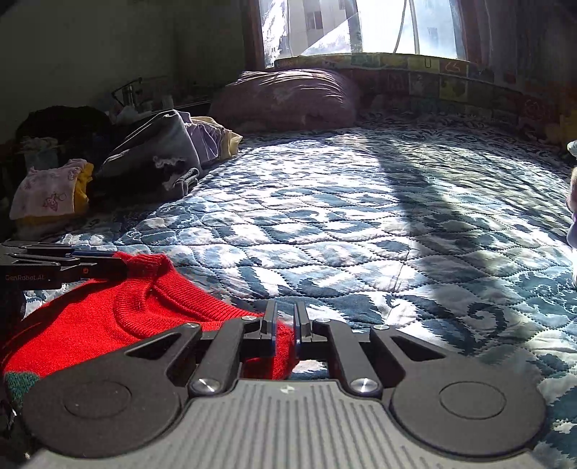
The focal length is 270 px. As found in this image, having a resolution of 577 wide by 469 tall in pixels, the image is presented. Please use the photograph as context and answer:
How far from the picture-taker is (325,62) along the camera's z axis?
132.3 cm

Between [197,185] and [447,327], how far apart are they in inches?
20.49

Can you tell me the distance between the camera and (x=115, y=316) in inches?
6.27

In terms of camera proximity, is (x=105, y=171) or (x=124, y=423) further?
(x=105, y=171)

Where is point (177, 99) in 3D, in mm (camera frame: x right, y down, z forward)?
(-799, -1071, 1677)

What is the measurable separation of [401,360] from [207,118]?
2.760 ft

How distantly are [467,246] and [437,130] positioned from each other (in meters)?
1.050

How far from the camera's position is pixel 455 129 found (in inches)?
40.78

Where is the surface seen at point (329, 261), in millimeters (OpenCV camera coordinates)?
(43, 17, 263)

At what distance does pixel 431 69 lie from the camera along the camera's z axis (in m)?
1.075

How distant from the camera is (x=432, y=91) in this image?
116.2cm

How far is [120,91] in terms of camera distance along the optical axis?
134.1 centimetres

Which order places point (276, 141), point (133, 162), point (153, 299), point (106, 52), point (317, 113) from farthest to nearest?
1. point (106, 52)
2. point (317, 113)
3. point (276, 141)
4. point (133, 162)
5. point (153, 299)

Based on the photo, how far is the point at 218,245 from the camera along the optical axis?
30.6 cm

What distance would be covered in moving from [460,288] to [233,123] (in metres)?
1.191

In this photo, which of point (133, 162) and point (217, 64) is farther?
point (217, 64)

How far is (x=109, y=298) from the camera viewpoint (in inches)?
6.86

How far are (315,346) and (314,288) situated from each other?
13.8 centimetres

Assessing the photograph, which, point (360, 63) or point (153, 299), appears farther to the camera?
point (360, 63)

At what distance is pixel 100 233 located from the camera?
0.372m

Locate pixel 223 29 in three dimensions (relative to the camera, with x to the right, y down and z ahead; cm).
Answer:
(-45.8, -157.4, 147.7)

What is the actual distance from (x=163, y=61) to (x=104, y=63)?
532mm

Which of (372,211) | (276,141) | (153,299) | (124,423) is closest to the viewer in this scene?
(124,423)
